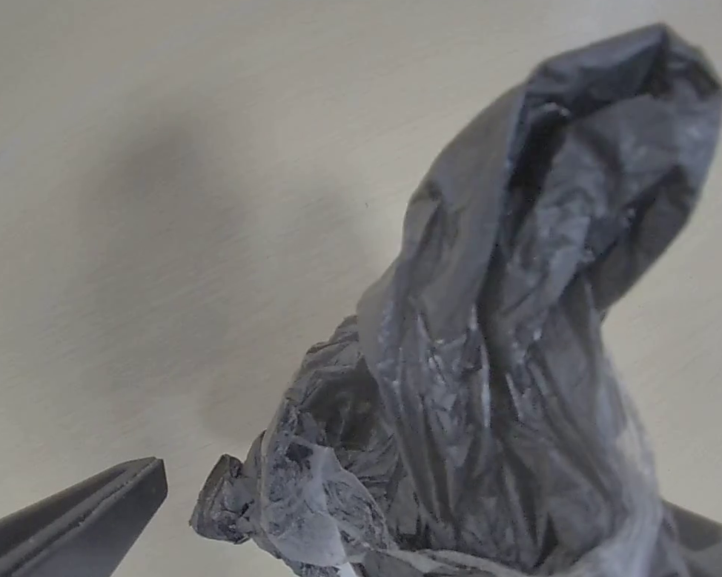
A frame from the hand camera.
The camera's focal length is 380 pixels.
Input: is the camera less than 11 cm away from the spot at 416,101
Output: no
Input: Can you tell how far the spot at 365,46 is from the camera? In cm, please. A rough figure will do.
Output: 20
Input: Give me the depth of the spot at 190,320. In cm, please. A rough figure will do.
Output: 18
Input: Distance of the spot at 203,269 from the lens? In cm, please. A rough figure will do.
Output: 18
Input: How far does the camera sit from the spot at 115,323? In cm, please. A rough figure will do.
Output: 18
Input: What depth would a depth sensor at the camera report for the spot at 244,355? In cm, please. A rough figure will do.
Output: 18
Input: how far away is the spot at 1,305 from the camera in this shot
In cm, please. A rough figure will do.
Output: 17
